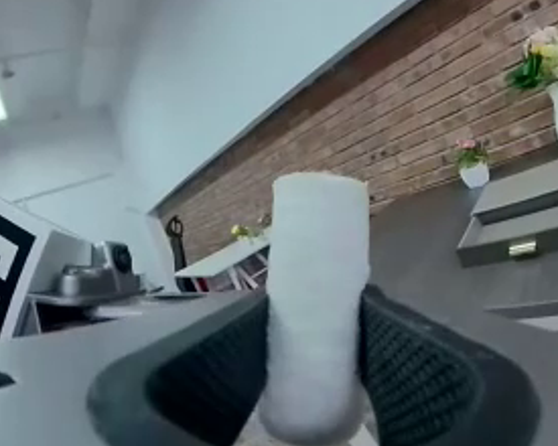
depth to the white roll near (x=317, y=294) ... 0.11 meters
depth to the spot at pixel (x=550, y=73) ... 0.54 meters
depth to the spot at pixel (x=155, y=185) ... 3.14 meters
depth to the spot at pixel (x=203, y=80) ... 1.80 meters
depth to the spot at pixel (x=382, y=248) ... 0.82 meters
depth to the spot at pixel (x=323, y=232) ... 0.11 meters
